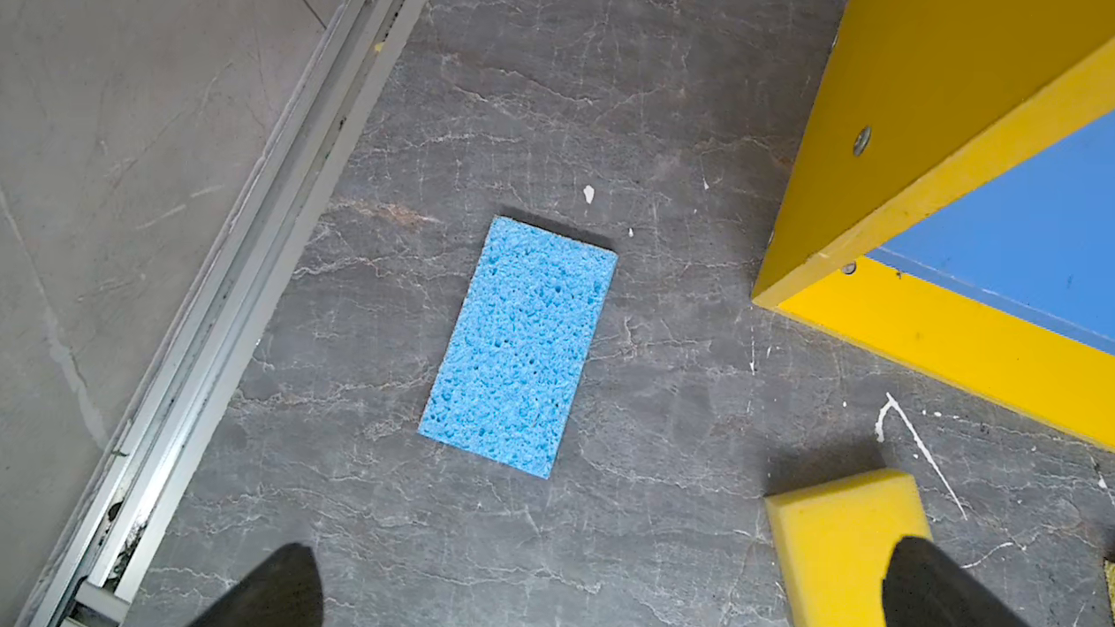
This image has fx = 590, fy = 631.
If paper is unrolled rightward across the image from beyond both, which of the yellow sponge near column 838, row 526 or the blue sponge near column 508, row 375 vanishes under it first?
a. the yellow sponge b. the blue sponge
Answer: b
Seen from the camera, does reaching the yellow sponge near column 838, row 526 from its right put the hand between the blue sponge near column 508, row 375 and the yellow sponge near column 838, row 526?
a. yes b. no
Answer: b
